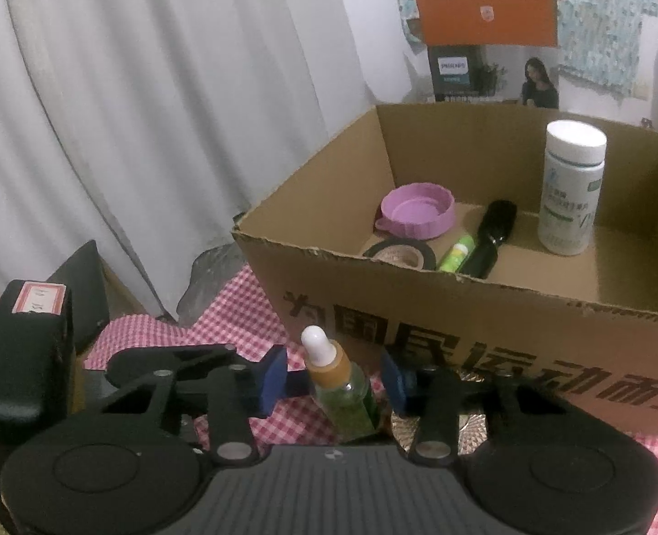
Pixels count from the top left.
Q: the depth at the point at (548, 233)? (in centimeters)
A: around 23.6 cm
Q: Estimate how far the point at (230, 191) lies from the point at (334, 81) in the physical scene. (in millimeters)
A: around 626 mm
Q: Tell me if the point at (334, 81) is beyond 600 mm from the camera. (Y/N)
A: Y
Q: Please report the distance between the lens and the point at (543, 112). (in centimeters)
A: around 21.7 cm
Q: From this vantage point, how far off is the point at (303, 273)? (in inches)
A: around 6.8 in
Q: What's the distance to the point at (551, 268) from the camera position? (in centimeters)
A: around 23.1 cm
